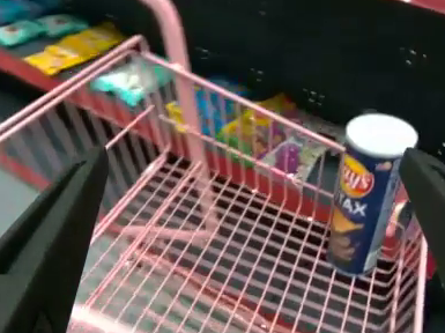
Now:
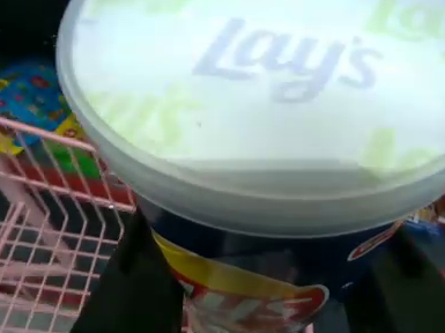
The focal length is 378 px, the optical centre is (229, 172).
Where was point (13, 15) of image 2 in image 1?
[219, 38]
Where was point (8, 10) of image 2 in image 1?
[217, 34]
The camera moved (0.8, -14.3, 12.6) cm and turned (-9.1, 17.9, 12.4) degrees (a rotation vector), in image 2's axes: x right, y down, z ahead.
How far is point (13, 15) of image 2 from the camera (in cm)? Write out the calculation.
Match in image 1: (219, 38)
Lens distortion: small
Without the rotation = (219, 38) rotated by (9.1, -17.9, -12.4) degrees = (49, -28)
Shift in y = -28 − 15 = -43 px
Pixels from centre = -28 − 172 = -200 px
Depth = (focal length × move down − pixels from centre × move ahead) / shift = (378 × (-14.3) − (-200) × 12.6) / (-43) = (-5405.4 − (-2520)) / (-43) = -2885.4 / (-43) = 67.1 cm
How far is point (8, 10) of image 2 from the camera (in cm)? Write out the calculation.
Match in image 1: (217, 34)
Lens distortion: small
Without the rotation = (217, 34) rotated by (9.1, -17.9, -12.4) degrees = (46, -32)
Shift in y = -32 − 10 = -42 px
Pixels from centre = -32 − 172 = -204 px
Depth = (focal length × move down − pixels from centre × move ahead) / shift = (378 × (-14.3) − (-204) × 12.6) / (-42) = (-5405.4 − (-2570.4)) / (-42) = -2835 / (-42) = 67.5 cm
